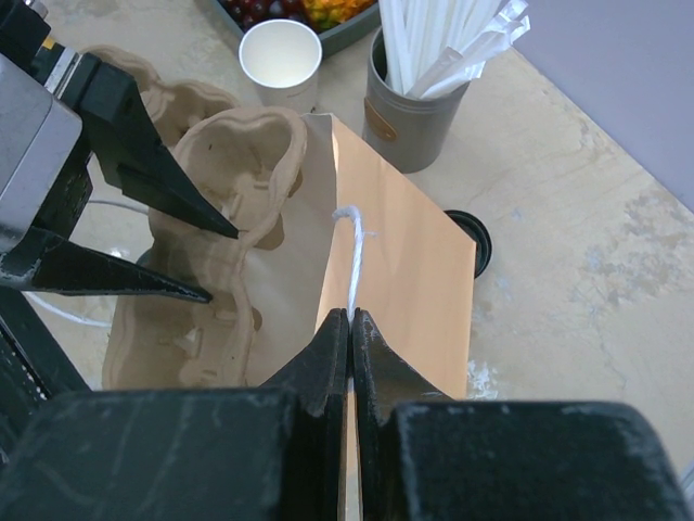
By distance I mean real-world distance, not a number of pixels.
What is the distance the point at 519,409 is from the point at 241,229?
261 mm

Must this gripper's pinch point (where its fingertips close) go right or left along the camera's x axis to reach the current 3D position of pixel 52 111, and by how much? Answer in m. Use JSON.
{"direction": "left", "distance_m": 0.073}

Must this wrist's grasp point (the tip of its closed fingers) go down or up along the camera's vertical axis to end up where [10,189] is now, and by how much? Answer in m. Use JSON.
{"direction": "up", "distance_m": 0.036}

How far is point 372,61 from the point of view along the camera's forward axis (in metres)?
0.407

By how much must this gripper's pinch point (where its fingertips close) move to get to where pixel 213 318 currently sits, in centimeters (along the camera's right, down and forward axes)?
(-8.9, 1.5, 12.2)

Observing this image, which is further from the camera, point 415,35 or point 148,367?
point 415,35

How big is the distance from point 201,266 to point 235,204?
0.065 metres

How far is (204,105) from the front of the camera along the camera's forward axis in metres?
0.498

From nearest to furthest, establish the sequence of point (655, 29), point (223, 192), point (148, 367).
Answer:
point (148, 367) → point (223, 192) → point (655, 29)

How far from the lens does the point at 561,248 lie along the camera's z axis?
532mm

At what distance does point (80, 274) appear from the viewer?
0.551ft

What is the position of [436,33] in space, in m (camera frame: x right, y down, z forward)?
(0.079, -0.227, 0.411)

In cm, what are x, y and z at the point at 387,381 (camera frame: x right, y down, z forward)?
(0.6, 2.2, 8.3)

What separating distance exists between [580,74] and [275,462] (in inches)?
25.94

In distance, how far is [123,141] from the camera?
169 millimetres

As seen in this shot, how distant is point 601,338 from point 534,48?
0.396 metres

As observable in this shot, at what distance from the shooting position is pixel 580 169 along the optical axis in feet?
1.830

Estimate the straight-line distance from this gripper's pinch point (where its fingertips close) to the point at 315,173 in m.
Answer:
0.129

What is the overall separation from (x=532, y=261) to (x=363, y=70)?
1.113 feet

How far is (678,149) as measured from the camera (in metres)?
0.515

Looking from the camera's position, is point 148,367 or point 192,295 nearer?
point 192,295

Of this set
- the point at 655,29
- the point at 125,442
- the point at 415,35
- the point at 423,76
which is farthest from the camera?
the point at 655,29

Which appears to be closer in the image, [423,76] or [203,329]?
[203,329]

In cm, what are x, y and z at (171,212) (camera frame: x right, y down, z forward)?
(-10.3, -3.1, 23.9)

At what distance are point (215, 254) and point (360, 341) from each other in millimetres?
159

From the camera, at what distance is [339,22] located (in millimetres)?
533

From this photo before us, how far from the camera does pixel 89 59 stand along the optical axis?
5.94 inches
